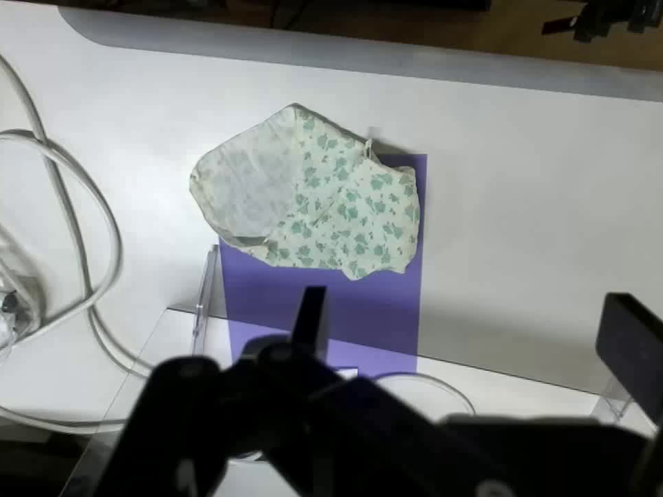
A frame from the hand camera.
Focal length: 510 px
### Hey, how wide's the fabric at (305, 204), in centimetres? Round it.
It measures about 19 cm.

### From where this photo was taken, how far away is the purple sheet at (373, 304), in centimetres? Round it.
Maybe 69 cm.

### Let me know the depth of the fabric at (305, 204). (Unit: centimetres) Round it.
Approximately 62 cm.

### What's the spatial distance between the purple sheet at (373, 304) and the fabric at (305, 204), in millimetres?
About 168 mm, straight-line.

